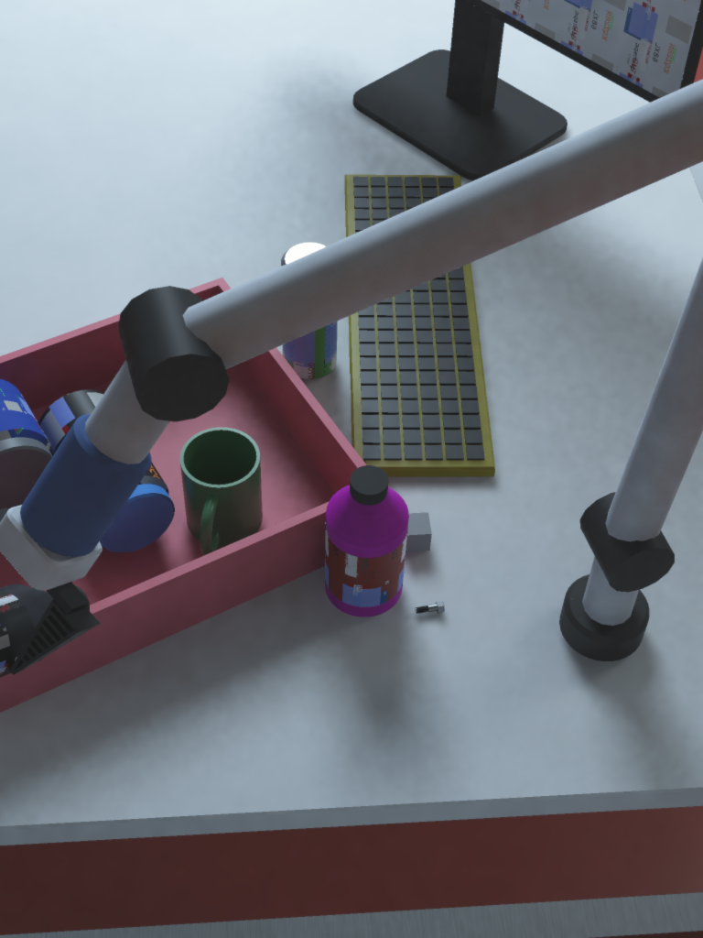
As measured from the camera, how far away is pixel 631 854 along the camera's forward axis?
1.813 metres

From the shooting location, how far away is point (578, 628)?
3.561ft

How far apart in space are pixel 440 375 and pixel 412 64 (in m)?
0.542

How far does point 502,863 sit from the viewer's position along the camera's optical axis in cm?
180.0

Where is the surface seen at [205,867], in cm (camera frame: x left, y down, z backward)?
(19.5, 53.1, -178.6)

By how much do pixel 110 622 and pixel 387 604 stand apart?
231mm

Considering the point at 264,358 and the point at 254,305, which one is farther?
the point at 264,358

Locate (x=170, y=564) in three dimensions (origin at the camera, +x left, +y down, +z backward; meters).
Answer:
(0.156, 0.082, -1.153)

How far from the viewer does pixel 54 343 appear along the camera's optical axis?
48.12 inches

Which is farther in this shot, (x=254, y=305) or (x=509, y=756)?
(x=509, y=756)

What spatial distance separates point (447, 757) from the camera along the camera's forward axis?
1.043 m

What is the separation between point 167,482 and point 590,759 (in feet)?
1.467

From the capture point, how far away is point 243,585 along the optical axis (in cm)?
111.5

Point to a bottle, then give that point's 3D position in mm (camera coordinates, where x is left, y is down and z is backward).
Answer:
(365, 544), at (-11, 59, -1051)

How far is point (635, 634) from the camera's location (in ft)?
3.551

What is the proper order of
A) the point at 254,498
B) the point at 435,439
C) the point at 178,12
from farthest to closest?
the point at 178,12 → the point at 435,439 → the point at 254,498

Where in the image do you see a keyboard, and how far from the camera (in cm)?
[416,354], 131.1 cm

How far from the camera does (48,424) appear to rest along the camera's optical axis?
117.1cm

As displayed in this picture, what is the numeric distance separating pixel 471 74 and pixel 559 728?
82.5 cm
